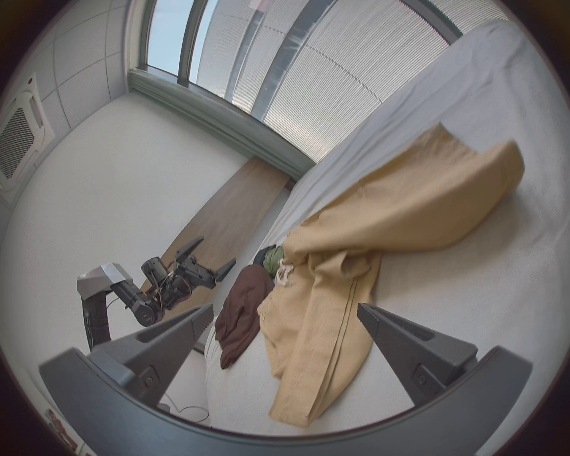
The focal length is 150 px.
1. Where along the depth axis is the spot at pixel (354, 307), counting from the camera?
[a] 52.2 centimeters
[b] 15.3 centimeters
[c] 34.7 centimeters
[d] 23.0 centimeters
[b]
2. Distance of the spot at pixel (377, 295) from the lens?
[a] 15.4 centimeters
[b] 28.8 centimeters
[a]
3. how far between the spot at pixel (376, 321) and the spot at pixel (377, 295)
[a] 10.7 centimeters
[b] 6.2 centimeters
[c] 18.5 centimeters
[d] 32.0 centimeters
[a]
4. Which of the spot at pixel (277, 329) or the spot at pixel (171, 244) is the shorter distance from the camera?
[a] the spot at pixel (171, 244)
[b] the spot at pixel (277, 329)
[b]
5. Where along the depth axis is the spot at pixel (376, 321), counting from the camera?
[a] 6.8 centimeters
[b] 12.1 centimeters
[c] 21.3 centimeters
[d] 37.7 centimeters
[a]
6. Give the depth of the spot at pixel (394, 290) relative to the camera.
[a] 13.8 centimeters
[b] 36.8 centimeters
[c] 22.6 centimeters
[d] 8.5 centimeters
[a]
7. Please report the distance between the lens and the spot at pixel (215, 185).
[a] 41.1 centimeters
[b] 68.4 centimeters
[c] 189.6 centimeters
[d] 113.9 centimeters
[d]
